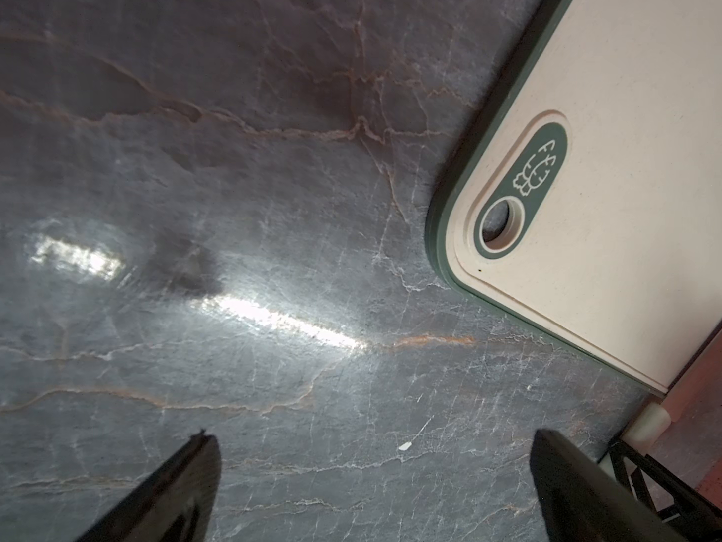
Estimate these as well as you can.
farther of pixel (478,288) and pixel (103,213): pixel (478,288)
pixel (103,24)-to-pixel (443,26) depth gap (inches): 1
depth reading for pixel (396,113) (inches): 5
